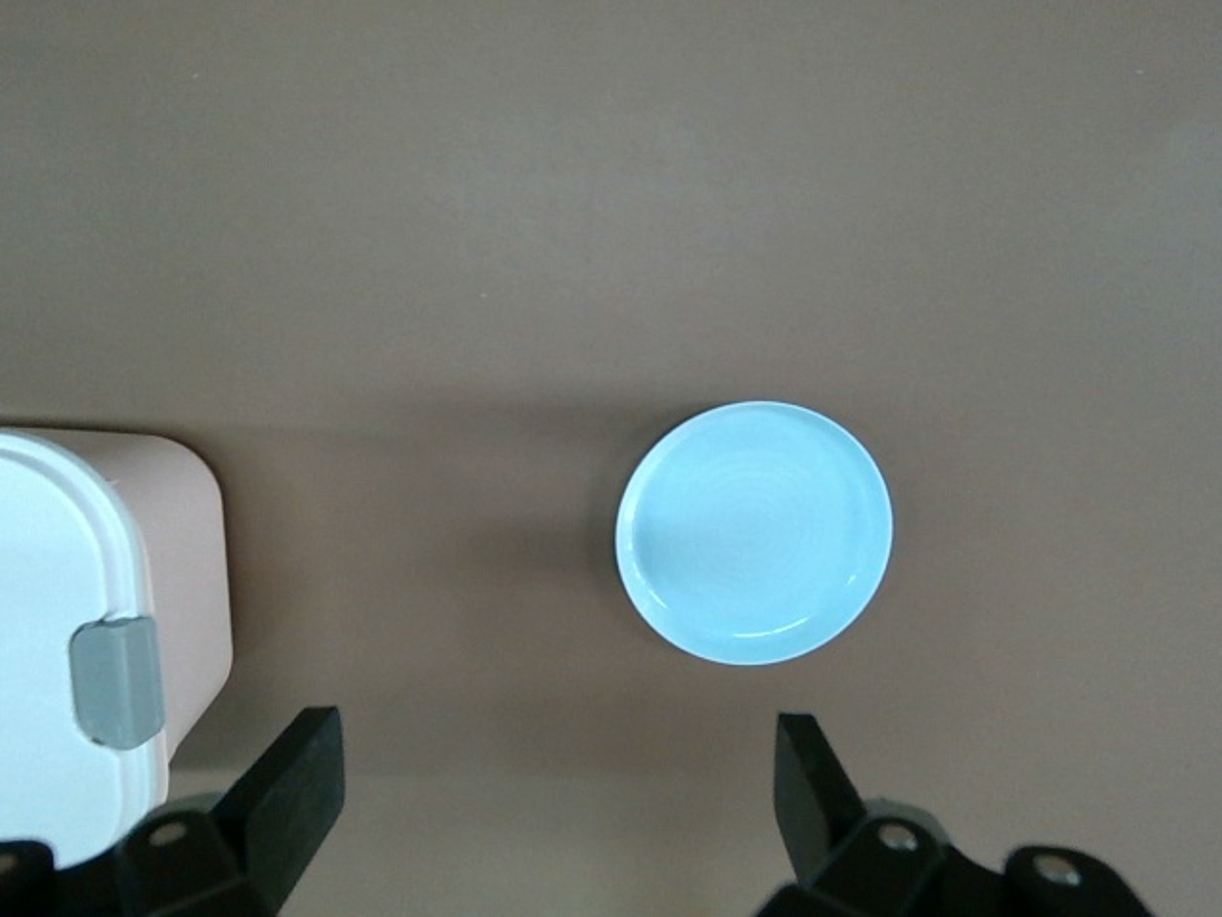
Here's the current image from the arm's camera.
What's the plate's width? ~185 millimeters.
